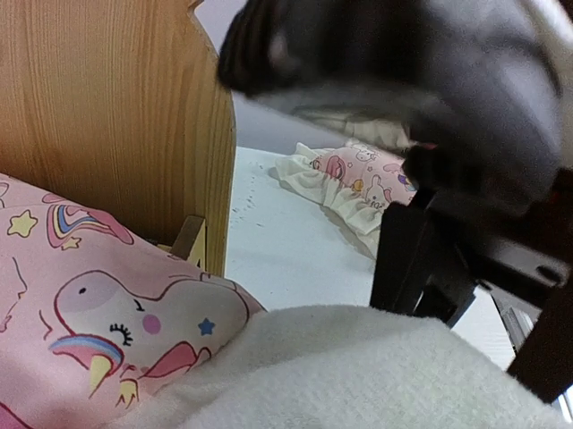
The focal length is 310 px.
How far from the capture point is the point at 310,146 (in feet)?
1.628

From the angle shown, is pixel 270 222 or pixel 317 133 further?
pixel 317 133

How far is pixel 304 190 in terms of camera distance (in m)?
0.375

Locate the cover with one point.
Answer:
(107, 322)

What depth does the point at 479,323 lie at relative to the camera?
0.815ft

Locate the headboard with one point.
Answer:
(107, 117)

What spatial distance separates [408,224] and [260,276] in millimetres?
183

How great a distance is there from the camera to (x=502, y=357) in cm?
21.4

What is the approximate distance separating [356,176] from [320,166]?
0.052m

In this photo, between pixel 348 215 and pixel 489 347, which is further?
pixel 348 215

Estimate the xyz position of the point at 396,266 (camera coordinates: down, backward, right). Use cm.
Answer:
(1.9, -9.6, 4.0)

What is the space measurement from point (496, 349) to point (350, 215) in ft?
0.703

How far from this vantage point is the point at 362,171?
1.150 feet

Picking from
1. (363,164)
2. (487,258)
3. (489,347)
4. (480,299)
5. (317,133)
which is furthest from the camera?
(317,133)

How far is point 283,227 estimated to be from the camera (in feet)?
1.045

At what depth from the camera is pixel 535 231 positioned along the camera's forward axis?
60mm

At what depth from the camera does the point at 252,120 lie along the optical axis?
0.467 metres

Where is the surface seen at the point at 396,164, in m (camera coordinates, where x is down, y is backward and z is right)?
(-0.055, -0.350, 0.144)

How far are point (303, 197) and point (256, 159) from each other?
10.2 centimetres
